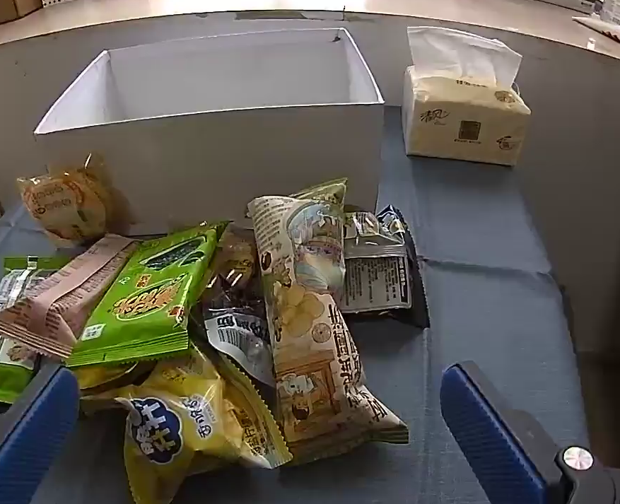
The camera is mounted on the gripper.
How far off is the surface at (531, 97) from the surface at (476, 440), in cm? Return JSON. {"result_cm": 56.9}
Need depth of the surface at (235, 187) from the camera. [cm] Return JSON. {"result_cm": 35.4}
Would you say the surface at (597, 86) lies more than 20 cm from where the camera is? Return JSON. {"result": true}
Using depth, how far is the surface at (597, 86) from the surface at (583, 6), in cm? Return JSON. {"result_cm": 33.2}
